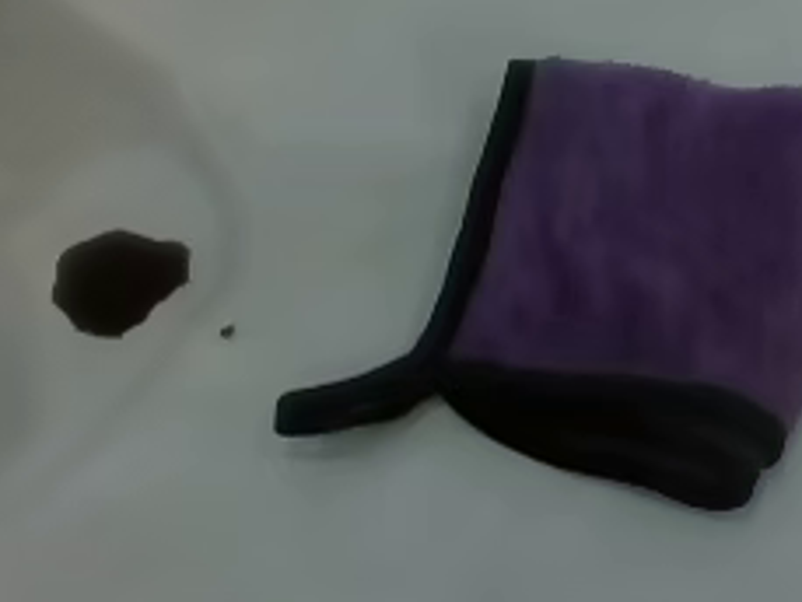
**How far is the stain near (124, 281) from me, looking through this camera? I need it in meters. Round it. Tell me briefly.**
The range from the camera to the stain near (124, 281) is 0.61 metres.

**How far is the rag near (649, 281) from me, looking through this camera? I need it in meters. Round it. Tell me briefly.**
The range from the camera to the rag near (649, 281) is 0.58 metres.

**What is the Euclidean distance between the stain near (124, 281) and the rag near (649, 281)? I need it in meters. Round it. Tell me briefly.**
The Euclidean distance from the stain near (124, 281) to the rag near (649, 281) measures 0.15 metres.

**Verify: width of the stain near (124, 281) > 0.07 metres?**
no

